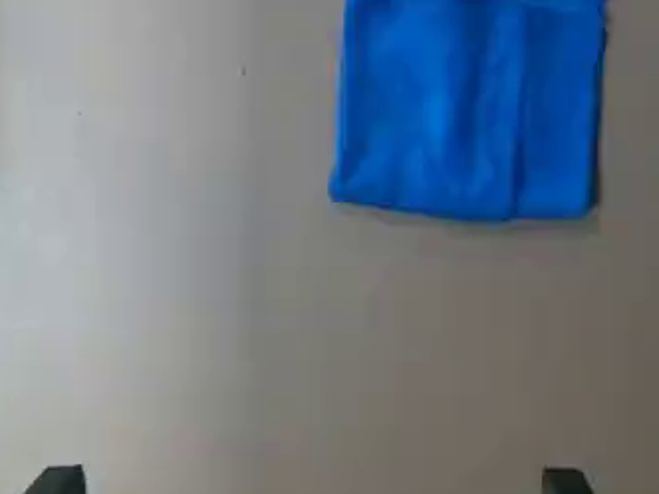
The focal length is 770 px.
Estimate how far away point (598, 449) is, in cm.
54.6
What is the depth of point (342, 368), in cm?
54.3
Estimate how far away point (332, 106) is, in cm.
50.9
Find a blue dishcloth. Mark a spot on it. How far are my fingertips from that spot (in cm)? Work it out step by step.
Where the fingertips would meet: pixel (319, 474), depth ~ 15.6 cm
Blue dishcloth: pixel (471, 82), depth ~ 49.7 cm
Forward = object depth - fingertip depth = 49.7 - 15.6 = 34.1 cm
Right of the fingertips ~ 7.9 cm
Down from the fingertips ~ -13.4 cm
Distance = sqrt(forward**2 + right**2 + down**2) = sqrt(34.1**2 + 7.9**2 + (-13.4)**2) = 37.5 cm
